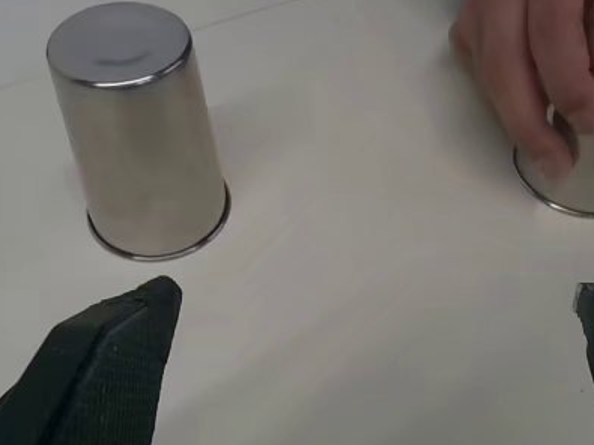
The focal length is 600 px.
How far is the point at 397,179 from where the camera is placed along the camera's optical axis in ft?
0.868

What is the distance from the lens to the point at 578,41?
22.1 centimetres

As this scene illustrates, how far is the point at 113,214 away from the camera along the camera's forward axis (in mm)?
224

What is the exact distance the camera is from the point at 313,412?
0.190 m

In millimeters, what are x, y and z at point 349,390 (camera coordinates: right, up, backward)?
(18, -57, -197)

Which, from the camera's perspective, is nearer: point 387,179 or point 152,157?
point 152,157

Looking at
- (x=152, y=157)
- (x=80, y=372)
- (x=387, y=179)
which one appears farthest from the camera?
(x=387, y=179)

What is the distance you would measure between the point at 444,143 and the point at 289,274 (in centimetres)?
10.3

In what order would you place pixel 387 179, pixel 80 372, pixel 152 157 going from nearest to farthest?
1. pixel 80 372
2. pixel 152 157
3. pixel 387 179

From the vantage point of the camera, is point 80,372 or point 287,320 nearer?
point 80,372

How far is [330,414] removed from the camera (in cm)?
18.9

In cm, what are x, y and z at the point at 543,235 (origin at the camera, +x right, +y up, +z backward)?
(10.4, -0.5, -24.6)

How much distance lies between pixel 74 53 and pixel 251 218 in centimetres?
9.4

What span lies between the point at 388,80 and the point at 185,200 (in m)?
0.135

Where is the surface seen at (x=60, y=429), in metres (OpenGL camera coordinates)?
(-0.025, -0.022, -0.062)

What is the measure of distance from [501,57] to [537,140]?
0.124 ft

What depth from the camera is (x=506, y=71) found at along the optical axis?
24.4 centimetres

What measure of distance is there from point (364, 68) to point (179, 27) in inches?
5.25

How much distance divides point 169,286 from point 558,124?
0.193 m

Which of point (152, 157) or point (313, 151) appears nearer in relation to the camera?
point (152, 157)

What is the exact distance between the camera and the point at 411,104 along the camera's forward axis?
295 mm

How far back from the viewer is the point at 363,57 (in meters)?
0.317

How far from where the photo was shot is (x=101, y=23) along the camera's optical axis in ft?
0.662
